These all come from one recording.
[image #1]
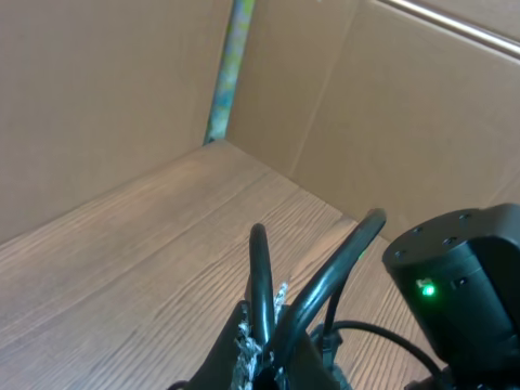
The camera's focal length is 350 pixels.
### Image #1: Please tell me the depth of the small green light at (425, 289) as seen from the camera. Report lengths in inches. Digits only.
6.1

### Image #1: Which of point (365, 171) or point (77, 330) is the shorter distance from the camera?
point (77, 330)

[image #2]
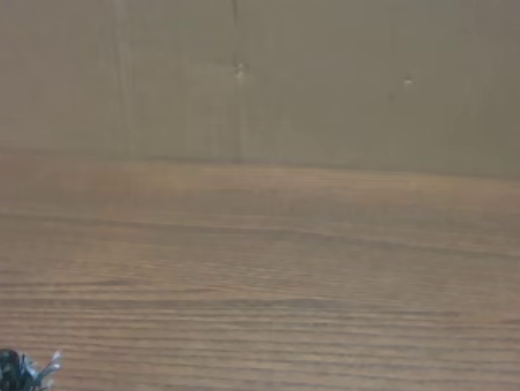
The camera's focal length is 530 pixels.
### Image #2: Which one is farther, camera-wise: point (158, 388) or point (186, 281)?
point (186, 281)

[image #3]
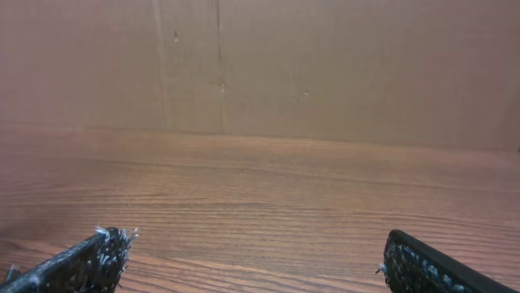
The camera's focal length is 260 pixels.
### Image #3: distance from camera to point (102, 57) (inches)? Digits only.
24.4

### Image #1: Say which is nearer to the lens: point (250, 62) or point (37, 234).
point (37, 234)

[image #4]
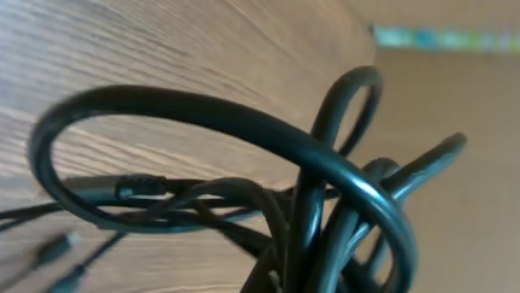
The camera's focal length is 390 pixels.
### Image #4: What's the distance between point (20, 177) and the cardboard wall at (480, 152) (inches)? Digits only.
27.9

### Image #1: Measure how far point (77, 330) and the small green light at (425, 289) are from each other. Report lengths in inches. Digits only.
19.1

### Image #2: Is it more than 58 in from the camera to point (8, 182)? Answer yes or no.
No

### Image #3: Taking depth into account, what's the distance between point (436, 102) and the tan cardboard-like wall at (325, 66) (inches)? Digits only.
9.7

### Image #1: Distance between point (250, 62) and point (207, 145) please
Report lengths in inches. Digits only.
9.1

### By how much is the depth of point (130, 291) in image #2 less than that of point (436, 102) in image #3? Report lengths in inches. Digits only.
5.1

